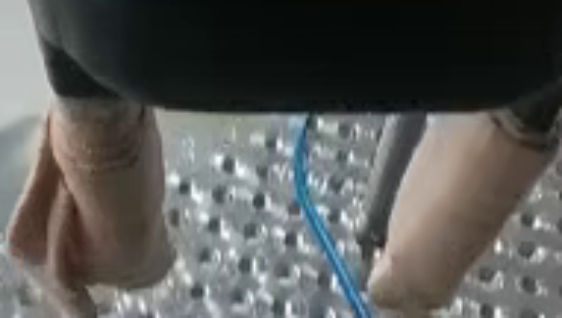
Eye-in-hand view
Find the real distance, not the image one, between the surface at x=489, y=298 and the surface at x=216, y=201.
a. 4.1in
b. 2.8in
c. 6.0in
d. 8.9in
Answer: a. 4.1in
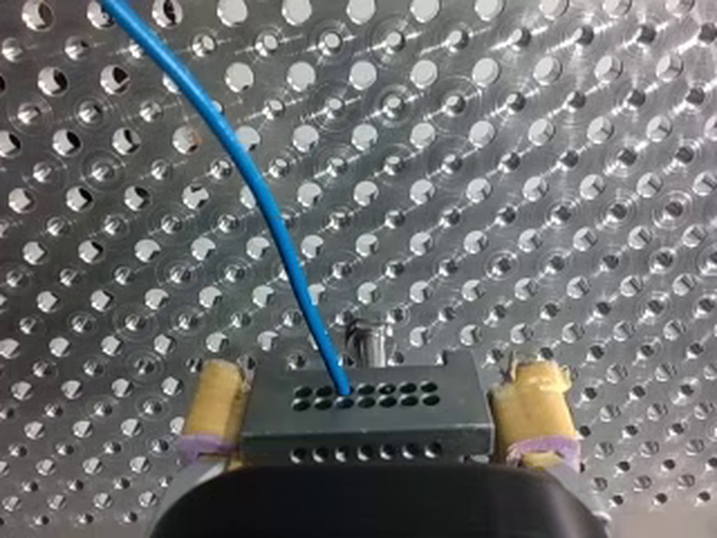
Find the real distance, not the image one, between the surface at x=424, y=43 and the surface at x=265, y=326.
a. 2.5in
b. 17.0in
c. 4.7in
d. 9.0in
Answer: c. 4.7in
